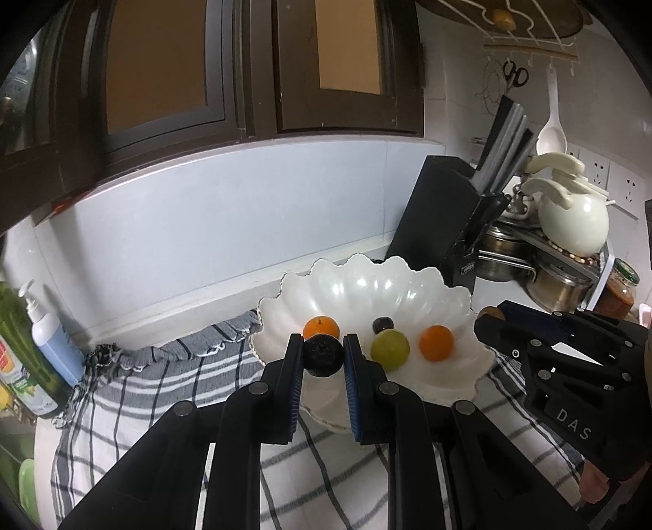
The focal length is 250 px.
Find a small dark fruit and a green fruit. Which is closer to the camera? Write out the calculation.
Small dark fruit: pixel (322, 350), depth ≈ 11.7 cm
Green fruit: pixel (390, 346), depth ≈ 26.3 cm
Depths: 11.7 < 26.3
Closer: small dark fruit
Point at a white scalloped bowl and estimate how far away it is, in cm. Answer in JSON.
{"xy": [358, 291], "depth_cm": 37.9}
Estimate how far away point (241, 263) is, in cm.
36.4
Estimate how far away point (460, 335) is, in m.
0.280
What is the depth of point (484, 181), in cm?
24.5
